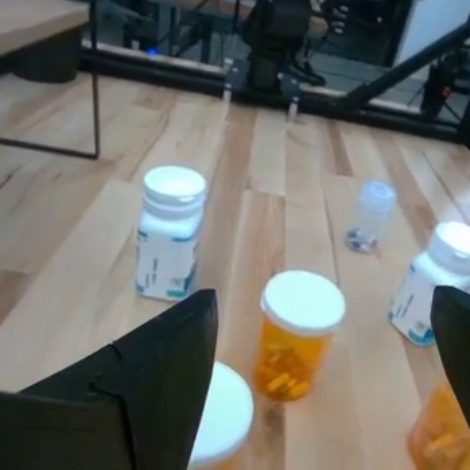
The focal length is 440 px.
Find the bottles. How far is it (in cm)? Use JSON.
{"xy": [298, 331], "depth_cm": 22.0}
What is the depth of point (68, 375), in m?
0.06
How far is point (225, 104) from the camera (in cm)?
67.5
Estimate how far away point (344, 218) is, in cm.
45.1
